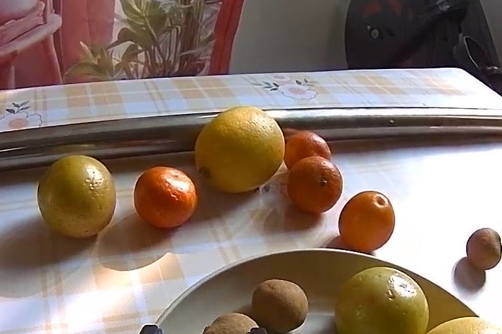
How wide must the gripper open to fit around the small brown fruit located at (280, 303)?
Answer:
around 2.8 cm
Would you say the large yellow citrus fruit located at (240, 147) or the small brown fruit located at (280, 303) is farther from the camera?
Answer:
the large yellow citrus fruit
I'd like the distance from the camera to the long metal rod.
Answer:
around 33.6 cm
